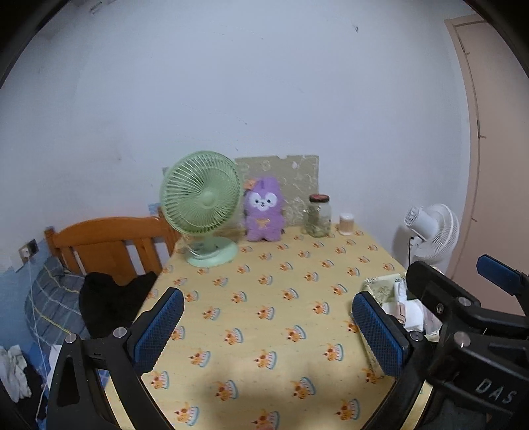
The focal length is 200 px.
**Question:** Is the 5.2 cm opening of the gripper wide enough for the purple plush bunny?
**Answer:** no

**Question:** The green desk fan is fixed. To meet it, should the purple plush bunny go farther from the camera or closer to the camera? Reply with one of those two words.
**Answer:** closer

